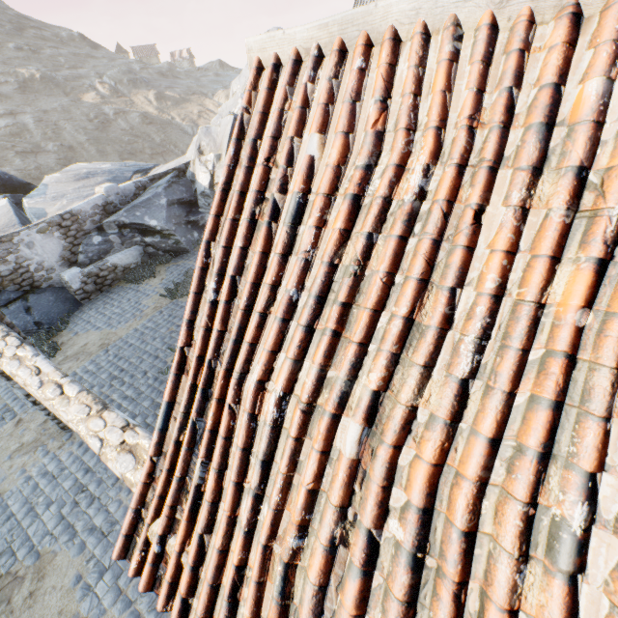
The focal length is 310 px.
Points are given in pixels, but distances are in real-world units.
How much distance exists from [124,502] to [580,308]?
7.34 metres

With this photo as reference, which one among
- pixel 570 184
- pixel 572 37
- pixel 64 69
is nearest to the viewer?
pixel 570 184

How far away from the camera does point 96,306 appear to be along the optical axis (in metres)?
11.6

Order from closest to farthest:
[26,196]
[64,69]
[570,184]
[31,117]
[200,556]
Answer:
[570,184], [200,556], [26,196], [31,117], [64,69]

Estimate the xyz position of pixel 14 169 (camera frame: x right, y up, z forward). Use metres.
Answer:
(-29.03, 13.73, 30.41)

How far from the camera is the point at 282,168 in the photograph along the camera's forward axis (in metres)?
2.23

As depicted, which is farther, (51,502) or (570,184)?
(51,502)

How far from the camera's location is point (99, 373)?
865cm

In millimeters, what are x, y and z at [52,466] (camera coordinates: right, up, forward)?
(-5445, -3353, 6562)

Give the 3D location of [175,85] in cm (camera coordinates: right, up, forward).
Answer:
(-2677, 4474, 6184)

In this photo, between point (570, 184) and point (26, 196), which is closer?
point (570, 184)

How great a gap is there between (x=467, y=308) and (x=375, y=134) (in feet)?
3.92

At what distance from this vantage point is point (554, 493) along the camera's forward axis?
51.6 inches

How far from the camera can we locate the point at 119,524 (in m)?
5.46

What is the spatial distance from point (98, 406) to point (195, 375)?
2250mm

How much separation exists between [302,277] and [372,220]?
56 centimetres

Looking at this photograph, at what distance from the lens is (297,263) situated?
6.67ft

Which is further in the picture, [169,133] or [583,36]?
[169,133]

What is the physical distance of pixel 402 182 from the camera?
6.01 feet

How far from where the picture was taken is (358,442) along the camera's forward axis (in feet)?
5.57

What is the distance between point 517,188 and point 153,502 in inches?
125

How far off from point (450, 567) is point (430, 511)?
22cm

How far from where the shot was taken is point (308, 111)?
7.36ft
